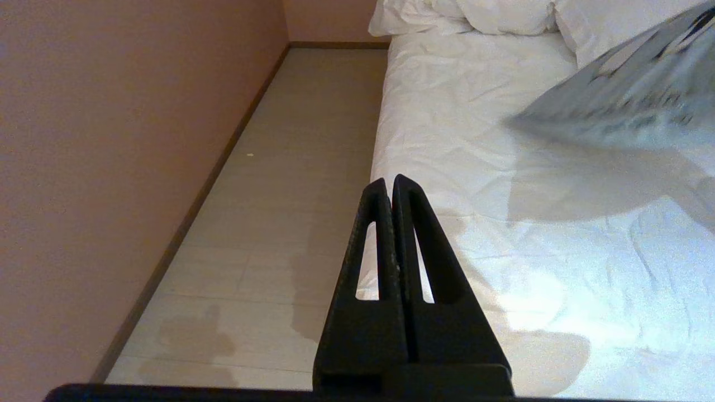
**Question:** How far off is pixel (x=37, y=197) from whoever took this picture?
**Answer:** 74.9 cm.

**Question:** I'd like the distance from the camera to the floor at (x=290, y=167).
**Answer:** 157.4 cm.

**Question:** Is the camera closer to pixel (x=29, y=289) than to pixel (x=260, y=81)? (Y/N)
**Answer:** Y.

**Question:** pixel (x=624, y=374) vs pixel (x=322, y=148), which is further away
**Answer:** Pixel (x=322, y=148).

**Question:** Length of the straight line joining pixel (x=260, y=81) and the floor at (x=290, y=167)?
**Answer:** 65.8 cm.

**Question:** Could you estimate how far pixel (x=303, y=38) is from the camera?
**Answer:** 246.2 cm.

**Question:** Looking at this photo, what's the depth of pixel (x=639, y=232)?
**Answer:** 55.2 cm.

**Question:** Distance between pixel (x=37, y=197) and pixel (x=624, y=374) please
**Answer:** 108.6 cm.

